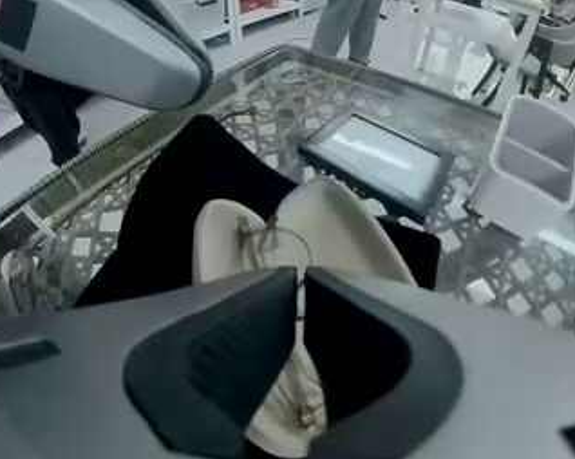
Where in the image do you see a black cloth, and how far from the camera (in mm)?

(167, 187), 251 mm

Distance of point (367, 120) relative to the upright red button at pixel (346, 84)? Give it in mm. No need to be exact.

I can't find the upright red button in this picture.

